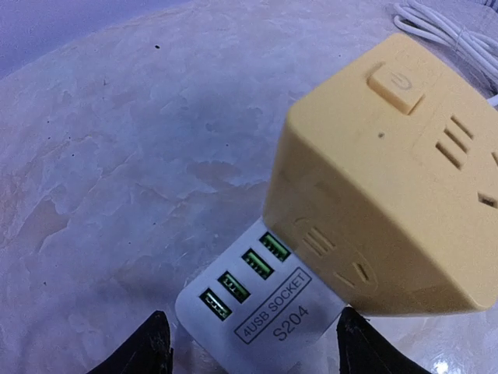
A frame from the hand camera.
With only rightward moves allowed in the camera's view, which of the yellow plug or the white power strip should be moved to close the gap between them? the white power strip
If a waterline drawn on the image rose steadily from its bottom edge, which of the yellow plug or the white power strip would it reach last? the yellow plug
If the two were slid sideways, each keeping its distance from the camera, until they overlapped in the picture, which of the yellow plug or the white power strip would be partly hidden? the white power strip
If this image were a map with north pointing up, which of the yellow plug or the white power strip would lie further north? the yellow plug
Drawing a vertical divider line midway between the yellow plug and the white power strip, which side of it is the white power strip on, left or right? left
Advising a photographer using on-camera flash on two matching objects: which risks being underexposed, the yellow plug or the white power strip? the white power strip
